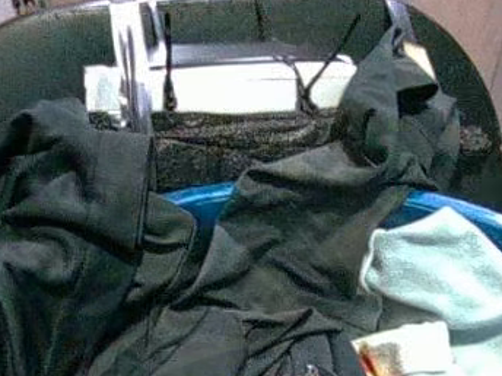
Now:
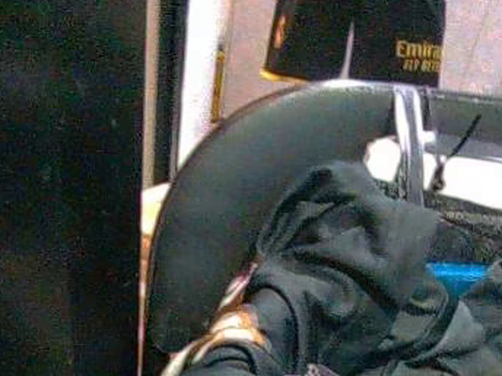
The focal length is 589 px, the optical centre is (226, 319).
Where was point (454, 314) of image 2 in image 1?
[211, 241]
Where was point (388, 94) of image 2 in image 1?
[104, 13]
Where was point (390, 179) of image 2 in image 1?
[112, 109]
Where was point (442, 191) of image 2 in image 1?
[176, 109]
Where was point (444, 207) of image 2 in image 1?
[178, 126]
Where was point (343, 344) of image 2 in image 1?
[82, 308]
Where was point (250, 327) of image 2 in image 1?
out of view
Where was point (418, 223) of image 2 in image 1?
[127, 154]
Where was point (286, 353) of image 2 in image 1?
out of view
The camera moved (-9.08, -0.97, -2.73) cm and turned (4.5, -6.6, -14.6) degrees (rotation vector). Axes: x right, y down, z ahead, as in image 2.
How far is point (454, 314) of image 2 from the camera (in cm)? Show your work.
Same point in image 1: (211, 241)
Lens distortion: small
Corrected for the turn = (211, 241) rotated by (-4.5, 6.6, 14.6) degrees = (292, 294)
Shift in x = 292 − 454 = -162 px
Pixels from centre = 292 − 226 = 66 px
Depth = (focal length × move right − pixels from centre × move ahead) / shift = (589 × (-9.08) − 66 × (-2.73)) / (-162) = (-5348.12 − (-180.18)) / (-162) = -5167.94 / (-162) = 31.9 cm
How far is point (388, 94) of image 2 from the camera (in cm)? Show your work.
Same point in image 1: (104, 13)
Lens distortion: small
Corrected for the turn = (104, 13) rotated by (-4.5, 6.6, 14.6) degrees = (247, 60)
Shift in x = 247 − 388 = -141 px
Pixels from centre = 247 − 226 = 21 px
Depth = (focal length × move right − pixels from centre × move ahead) / shift = (589 × (-9.08) − 21 × (-2.73)) / (-141) = (-5348.12 − (-57.33)) / (-141) = -5290.79 / (-141) = 37.5 cm
